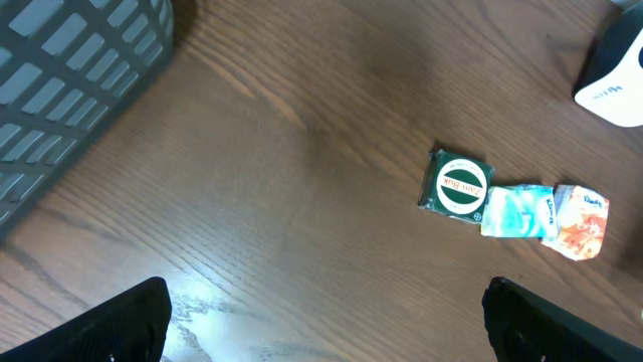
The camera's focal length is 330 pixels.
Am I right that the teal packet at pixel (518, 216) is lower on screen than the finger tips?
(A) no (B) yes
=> A
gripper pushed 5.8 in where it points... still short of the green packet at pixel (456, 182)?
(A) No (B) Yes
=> B
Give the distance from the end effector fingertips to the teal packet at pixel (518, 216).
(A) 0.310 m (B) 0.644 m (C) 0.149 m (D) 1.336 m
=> A
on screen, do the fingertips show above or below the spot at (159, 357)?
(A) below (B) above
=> B
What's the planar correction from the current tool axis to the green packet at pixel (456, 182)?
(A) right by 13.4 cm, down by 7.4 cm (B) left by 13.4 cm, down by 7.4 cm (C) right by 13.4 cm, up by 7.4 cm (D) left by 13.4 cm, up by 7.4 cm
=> A
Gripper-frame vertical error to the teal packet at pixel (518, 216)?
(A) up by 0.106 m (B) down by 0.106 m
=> B
